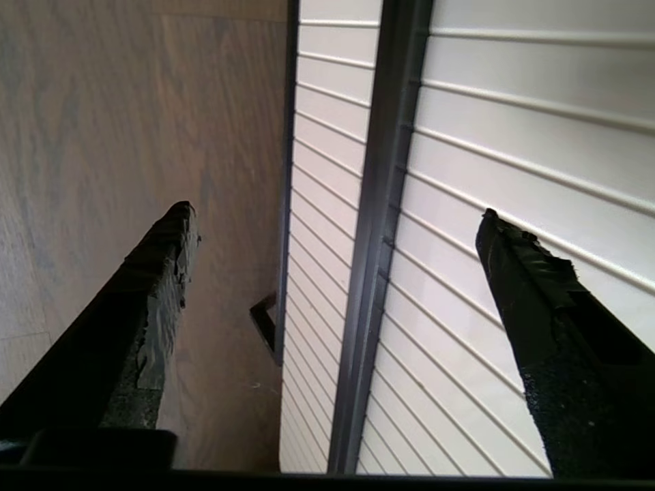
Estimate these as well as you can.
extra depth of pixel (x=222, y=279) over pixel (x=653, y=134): 40.0 cm
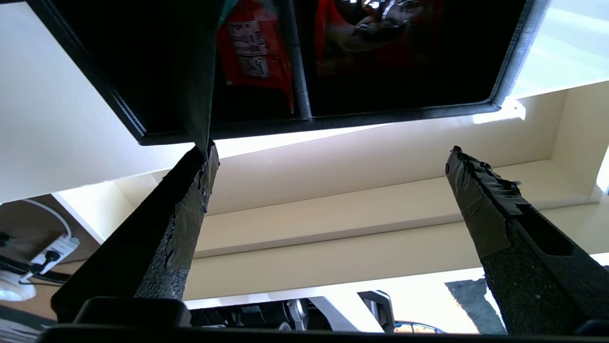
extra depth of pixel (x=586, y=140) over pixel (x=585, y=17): 12.1 cm
